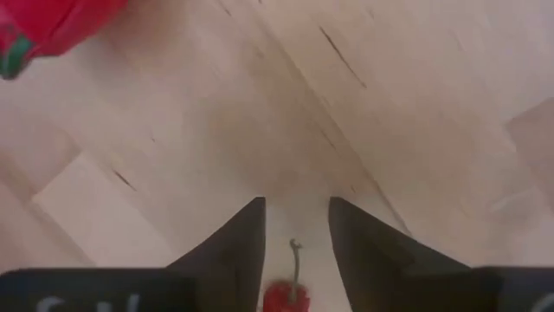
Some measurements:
Query: Is the arm lined up on the small cherry near (286,297), give or take 0.02 m? (yes/no)
Result: No.
Query: Tell me the distance from the viewpoint to the small cherry near (286,297). (in m)
Result: It's roughly 0.128 m from the lens.
